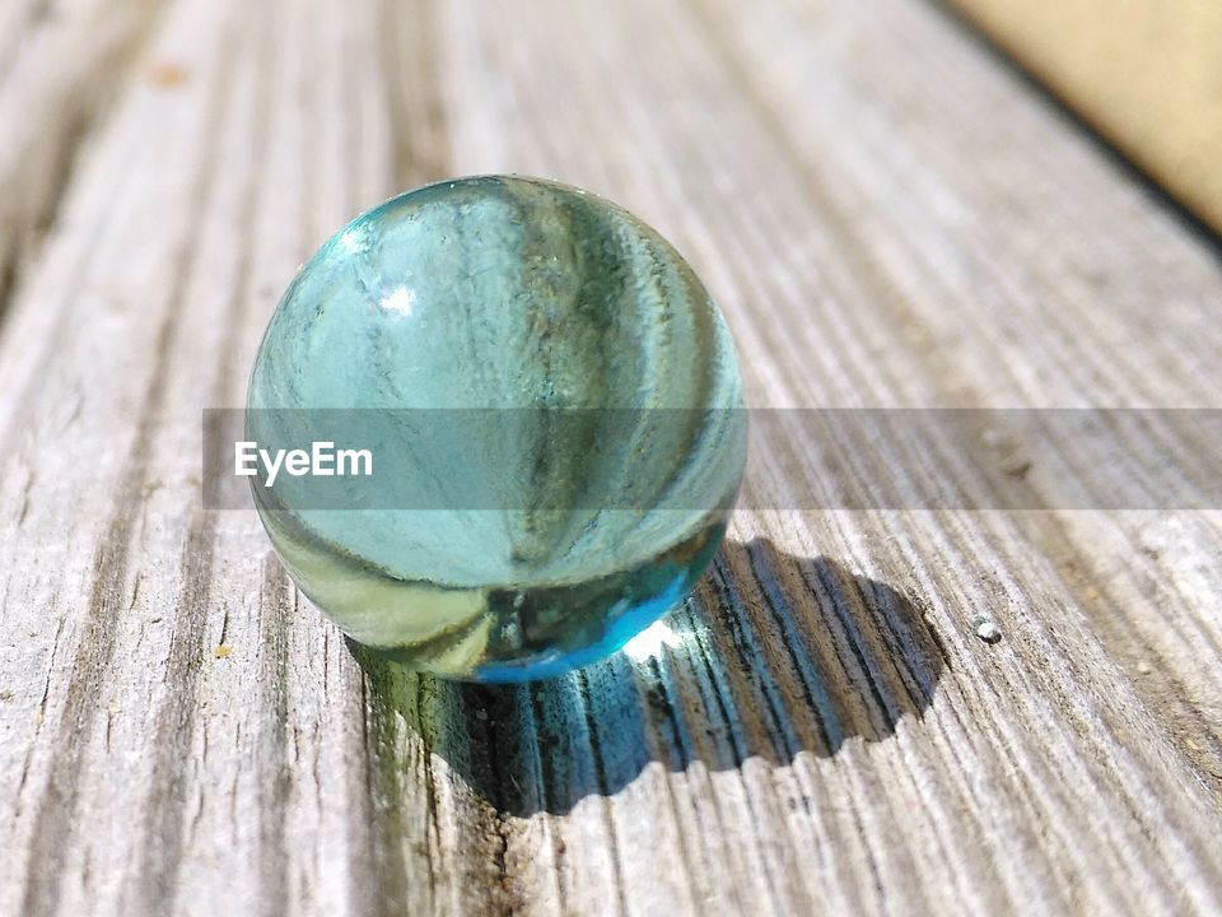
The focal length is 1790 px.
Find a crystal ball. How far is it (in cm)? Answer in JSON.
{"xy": [498, 427], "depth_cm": 5.5}
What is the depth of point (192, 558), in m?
0.07
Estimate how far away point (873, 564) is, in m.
0.07
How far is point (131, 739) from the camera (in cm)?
6.0
